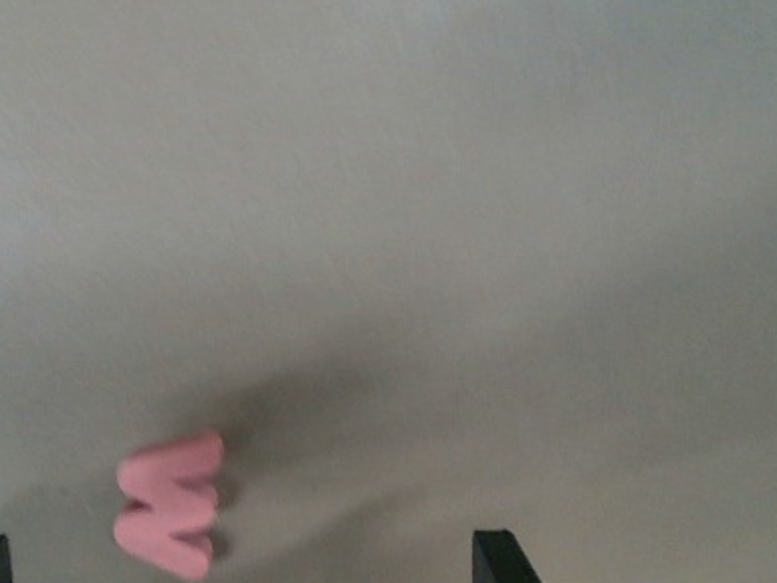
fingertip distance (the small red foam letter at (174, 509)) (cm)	3.0
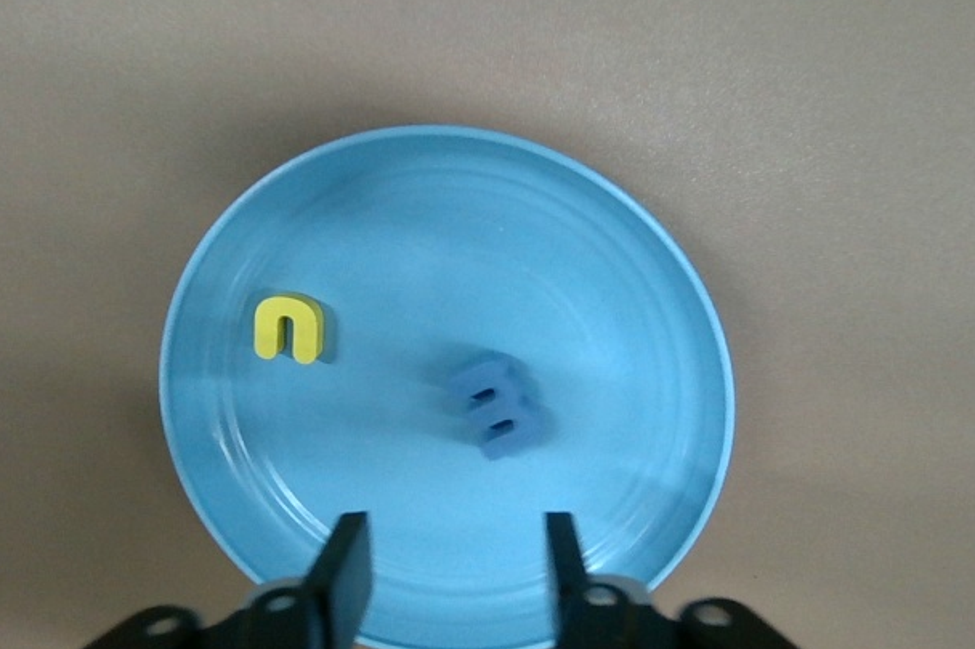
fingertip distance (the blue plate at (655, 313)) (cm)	10.2
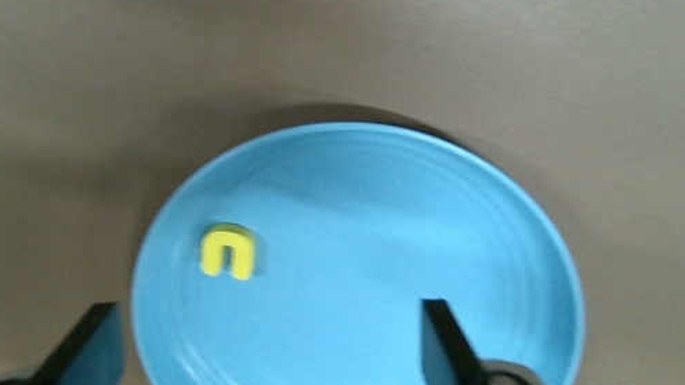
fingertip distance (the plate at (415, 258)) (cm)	10.1
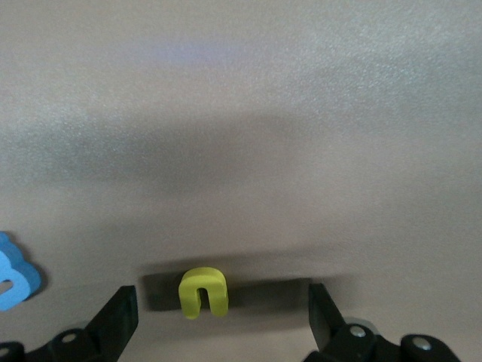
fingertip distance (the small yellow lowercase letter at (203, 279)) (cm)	2.8
